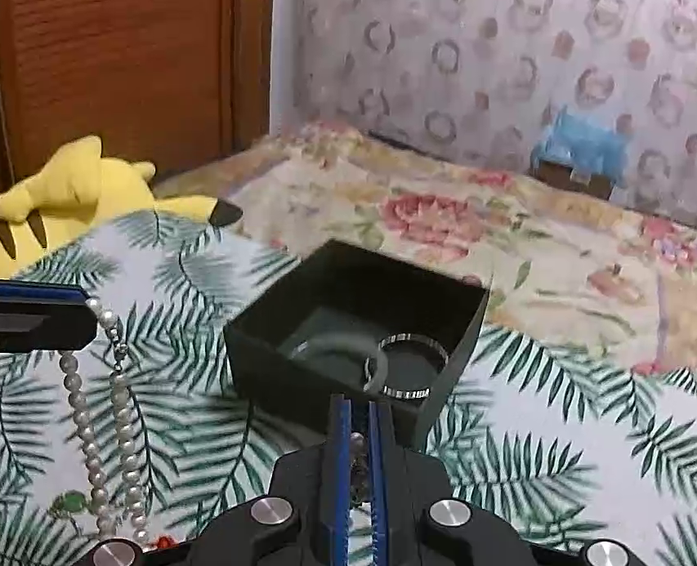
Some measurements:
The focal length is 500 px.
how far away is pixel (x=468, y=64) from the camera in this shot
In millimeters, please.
1933 millimeters

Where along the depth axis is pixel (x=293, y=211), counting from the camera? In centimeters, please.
117.1 centimeters

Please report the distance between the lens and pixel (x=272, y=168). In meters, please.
1.290 meters

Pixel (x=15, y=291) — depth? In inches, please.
5.9 inches

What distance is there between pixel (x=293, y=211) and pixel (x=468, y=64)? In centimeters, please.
124.2 centimeters

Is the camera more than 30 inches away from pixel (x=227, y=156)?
yes

